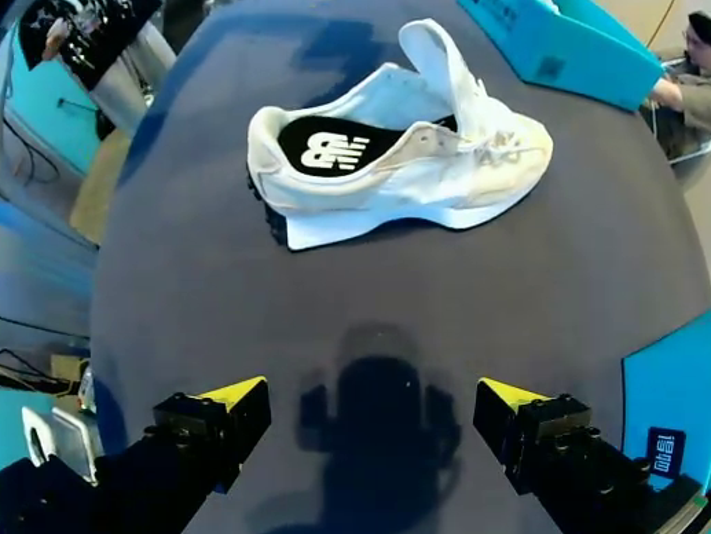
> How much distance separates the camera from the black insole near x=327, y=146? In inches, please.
Approximately 8 inches
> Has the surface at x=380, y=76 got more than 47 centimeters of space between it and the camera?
No
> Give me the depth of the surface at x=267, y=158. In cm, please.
Approximately 18 centimeters
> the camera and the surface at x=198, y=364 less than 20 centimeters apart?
No
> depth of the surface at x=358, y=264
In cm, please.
Approximately 26 centimeters
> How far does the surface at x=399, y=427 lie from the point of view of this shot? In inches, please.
Approximately 8 inches
